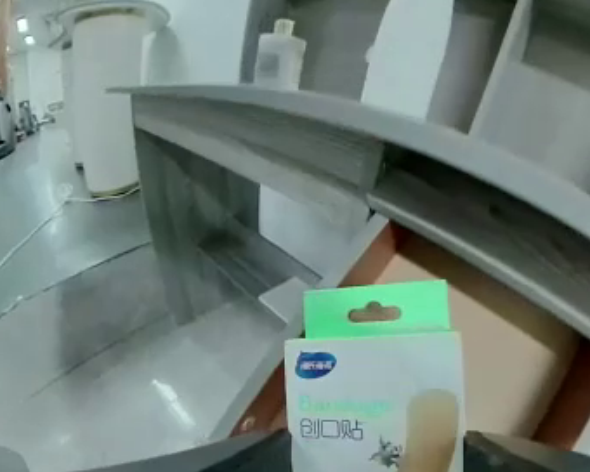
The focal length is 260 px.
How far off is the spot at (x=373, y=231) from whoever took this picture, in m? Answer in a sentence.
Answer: Along the camera's viewing axis, the spot at (x=373, y=231) is 0.172 m out.
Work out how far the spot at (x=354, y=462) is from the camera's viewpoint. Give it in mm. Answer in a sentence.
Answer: Measured from the camera, the spot at (x=354, y=462) is 70 mm away.
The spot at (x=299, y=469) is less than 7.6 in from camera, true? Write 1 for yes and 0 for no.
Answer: 1
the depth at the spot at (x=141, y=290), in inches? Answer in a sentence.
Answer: Relative to the camera, the spot at (x=141, y=290) sits at a depth of 31.5 in.
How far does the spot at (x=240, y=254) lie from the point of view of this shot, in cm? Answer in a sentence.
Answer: The estimated depth of the spot at (x=240, y=254) from the camera is 81.1 cm.
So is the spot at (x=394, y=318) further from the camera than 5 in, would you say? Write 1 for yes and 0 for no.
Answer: 0
